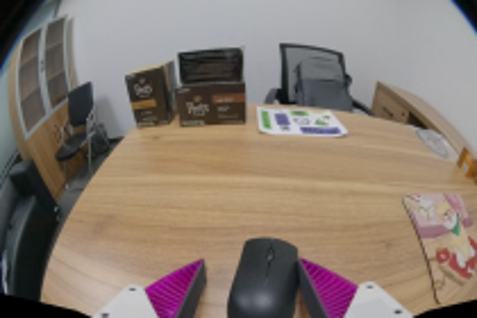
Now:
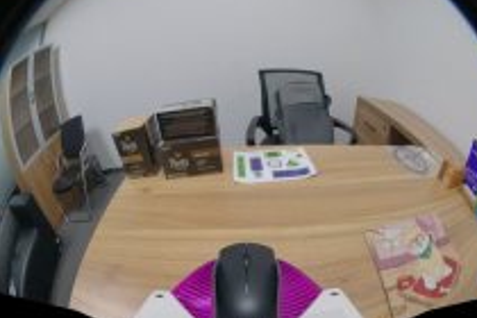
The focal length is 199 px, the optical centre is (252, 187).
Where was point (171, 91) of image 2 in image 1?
hidden
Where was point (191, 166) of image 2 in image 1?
[211, 113]
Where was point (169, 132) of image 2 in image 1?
[190, 75]
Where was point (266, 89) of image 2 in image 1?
[287, 63]
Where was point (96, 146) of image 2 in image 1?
[104, 114]
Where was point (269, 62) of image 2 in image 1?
[289, 39]
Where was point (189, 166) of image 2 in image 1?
[209, 113]
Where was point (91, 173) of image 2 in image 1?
[97, 141]
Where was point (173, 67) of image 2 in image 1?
[191, 37]
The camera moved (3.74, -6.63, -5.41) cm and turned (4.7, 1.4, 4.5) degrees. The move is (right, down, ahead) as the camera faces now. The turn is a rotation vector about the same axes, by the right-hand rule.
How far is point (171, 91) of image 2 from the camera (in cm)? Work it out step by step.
Match in image 1: hidden, so can't triangulate
Estimated depth ≈ 141.8 cm
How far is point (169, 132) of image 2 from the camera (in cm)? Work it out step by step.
Match in image 1: (190, 75)
Lens distortion: too large to triangulate
Estimated depth ≈ 41.2 cm
